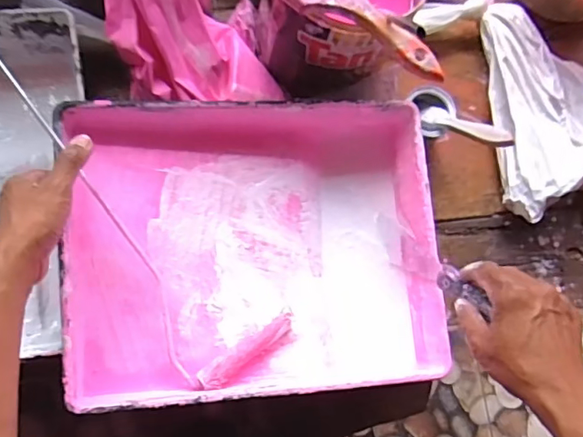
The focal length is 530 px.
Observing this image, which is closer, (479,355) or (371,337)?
(479,355)

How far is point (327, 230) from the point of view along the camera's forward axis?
57.6 centimetres

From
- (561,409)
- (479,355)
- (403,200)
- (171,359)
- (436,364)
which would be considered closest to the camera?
(561,409)

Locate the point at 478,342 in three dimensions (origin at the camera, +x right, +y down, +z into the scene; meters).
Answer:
(0.146, 0.098, 0.412)

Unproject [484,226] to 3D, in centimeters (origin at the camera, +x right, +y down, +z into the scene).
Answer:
(22.2, 1.3, 62.9)

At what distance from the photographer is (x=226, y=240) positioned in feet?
1.73

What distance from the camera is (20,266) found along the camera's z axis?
37.0 centimetres

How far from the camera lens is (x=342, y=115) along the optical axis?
1.817 feet

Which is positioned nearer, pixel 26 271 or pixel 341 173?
pixel 26 271

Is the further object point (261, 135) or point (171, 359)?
point (261, 135)

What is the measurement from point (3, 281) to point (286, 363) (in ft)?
0.89

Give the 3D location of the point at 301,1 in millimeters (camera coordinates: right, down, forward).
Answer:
(7, -177, 465)

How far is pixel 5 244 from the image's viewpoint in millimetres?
369

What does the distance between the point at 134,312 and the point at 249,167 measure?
0.19 metres

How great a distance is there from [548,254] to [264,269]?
13.53 inches

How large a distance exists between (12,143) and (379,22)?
1.293ft

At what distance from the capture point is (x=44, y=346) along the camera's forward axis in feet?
1.58

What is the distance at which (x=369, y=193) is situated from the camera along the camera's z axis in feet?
1.95

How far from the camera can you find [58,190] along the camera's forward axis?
40.5cm

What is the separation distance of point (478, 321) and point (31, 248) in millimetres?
354

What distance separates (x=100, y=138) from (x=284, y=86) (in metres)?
0.21

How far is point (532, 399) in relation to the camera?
14.58 inches

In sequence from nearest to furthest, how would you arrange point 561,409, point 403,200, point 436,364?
1. point 561,409
2. point 436,364
3. point 403,200
